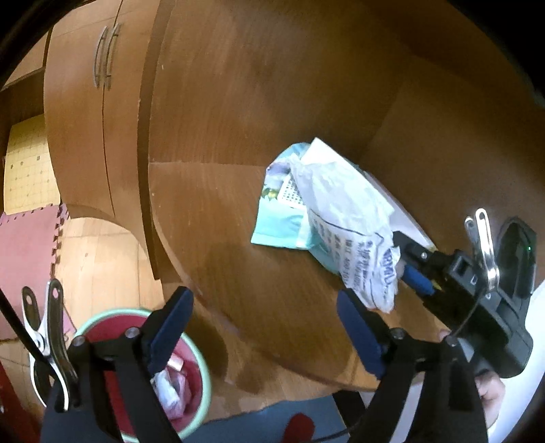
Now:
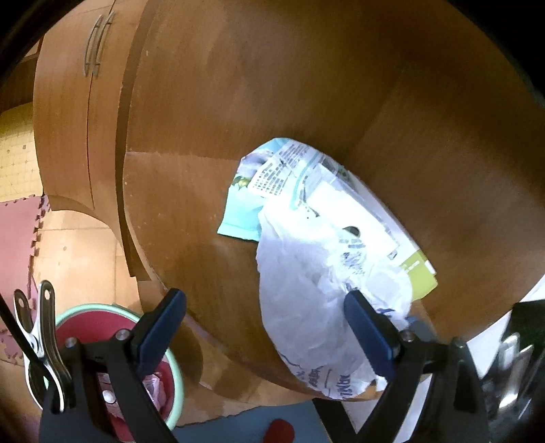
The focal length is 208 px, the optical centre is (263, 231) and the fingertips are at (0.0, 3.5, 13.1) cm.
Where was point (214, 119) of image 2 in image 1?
[232, 126]
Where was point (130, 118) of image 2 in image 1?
[151, 129]
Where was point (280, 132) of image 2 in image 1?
[297, 135]
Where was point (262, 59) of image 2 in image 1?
[274, 65]
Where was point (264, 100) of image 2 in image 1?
[279, 105]
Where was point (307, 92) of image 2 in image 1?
[319, 93]
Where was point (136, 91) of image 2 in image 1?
[155, 103]
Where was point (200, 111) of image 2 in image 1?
[220, 120]
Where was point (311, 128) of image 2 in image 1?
[326, 129]
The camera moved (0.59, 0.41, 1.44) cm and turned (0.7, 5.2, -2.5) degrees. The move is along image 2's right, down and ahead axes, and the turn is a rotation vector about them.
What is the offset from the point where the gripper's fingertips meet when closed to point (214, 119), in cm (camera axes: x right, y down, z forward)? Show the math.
Same point in image 1: (232, 126)
Lens distortion: too large to triangulate
Depth ≈ 22.3 cm
Right of the camera ≈ -6.1 cm
Down from the camera ≈ -13.7 cm
Offset = (right, down, depth) − fingertips = (-6.1, -13.7, 22.3) − (0.0, 3.5, 13.1) = (-6.1, -17.2, 9.2) cm
Is that point where the fingertips would close? no
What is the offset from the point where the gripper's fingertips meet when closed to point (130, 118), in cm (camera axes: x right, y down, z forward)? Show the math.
Same point in image 1: (151, 129)
Lens distortion: too large to triangulate
Depth ≈ 17.9 cm
Right of the camera ≈ -15.6 cm
Down from the camera ≈ -13.2 cm
Offset = (right, down, depth) − fingertips = (-15.6, -13.2, 17.9) − (0.0, 3.5, 13.1) = (-15.6, -16.7, 4.8) cm
Is that point where the fingertips would close? no
